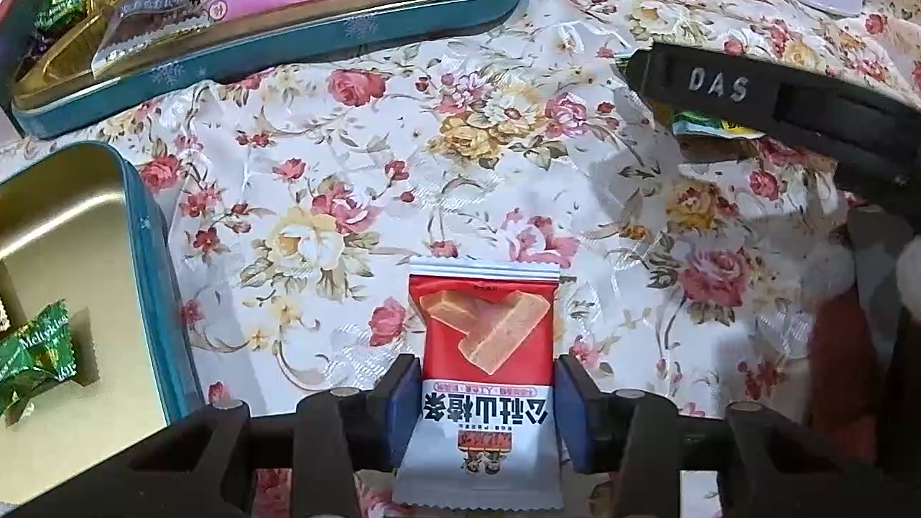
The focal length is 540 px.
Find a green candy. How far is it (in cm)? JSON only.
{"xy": [32, 360], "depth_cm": 14.3}
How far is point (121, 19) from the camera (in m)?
0.198
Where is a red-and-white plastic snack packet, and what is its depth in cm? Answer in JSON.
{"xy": [483, 444], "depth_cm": 14.0}
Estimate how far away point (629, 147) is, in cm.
22.3
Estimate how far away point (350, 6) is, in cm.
23.5
